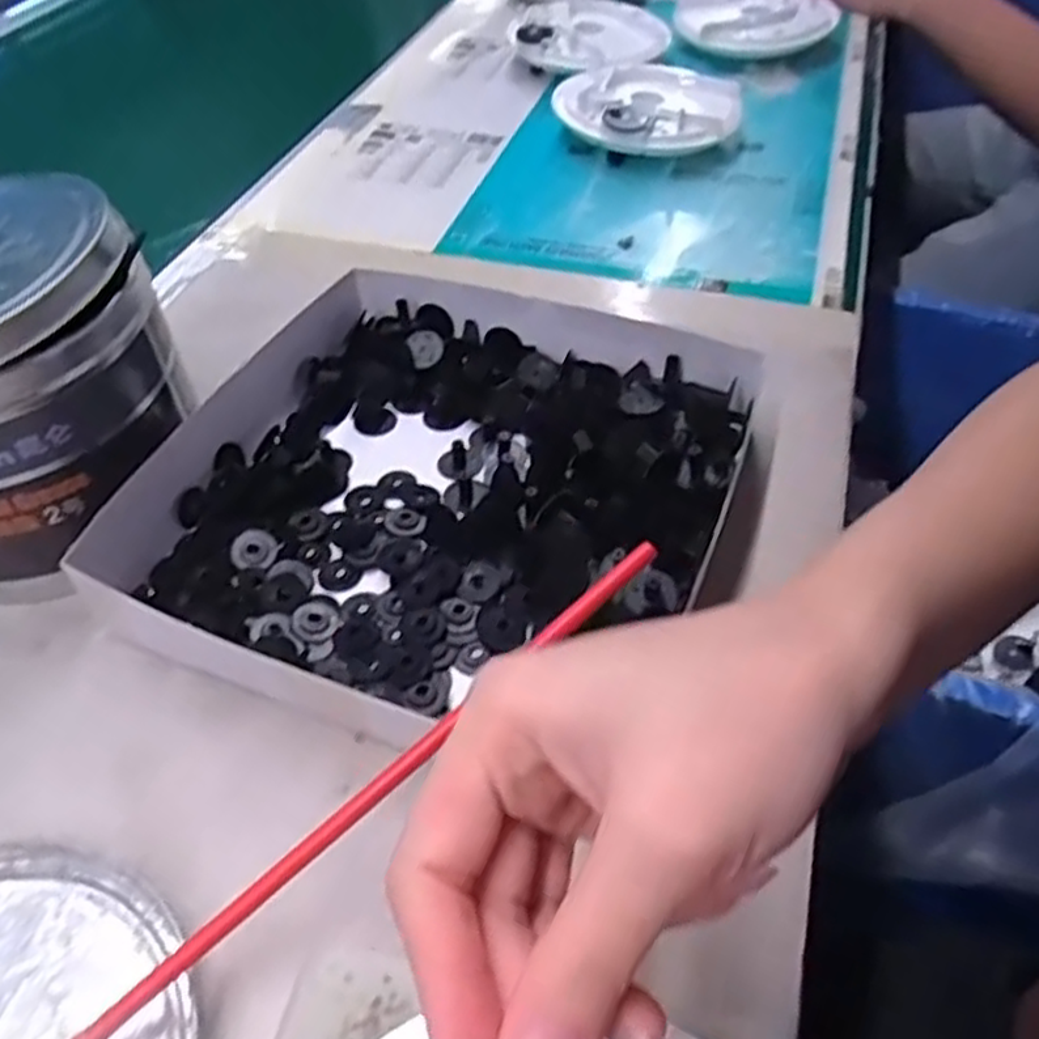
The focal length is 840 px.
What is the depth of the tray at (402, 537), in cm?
34.5
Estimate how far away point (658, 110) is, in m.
0.546
